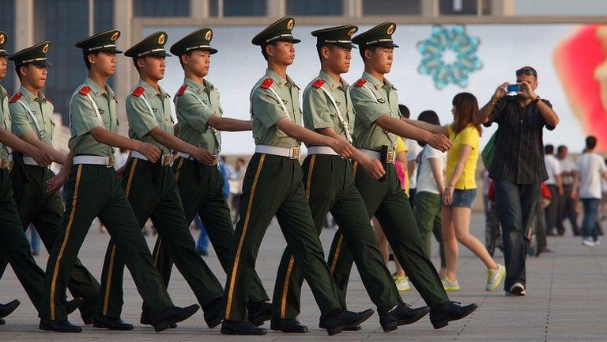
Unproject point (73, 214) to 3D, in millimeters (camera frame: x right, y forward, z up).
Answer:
(-1418, 17594, -270)

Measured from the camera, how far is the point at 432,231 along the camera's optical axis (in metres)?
28.5

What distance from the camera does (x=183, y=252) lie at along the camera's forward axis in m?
18.0

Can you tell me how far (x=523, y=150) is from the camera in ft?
76.3

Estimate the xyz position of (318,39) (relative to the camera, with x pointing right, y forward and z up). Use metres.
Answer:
(0.10, 17.67, 0.81)

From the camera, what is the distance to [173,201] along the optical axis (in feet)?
59.0

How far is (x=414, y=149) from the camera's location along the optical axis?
28.2 metres

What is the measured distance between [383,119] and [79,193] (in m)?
1.92

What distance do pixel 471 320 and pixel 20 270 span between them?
10.0 feet

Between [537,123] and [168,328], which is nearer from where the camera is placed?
[168,328]

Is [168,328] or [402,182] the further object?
[402,182]

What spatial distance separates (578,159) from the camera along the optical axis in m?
45.8

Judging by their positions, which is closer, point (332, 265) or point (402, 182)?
point (332, 265)

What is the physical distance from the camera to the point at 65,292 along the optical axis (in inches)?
706

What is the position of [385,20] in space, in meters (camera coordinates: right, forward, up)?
(2.18, 76.06, 4.01)

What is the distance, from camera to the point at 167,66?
247 feet

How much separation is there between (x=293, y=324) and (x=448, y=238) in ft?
24.2

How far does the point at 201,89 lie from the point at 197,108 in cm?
46

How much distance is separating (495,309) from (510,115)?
9.91 feet

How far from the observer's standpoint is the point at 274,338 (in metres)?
16.8

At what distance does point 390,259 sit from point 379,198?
33.5 feet
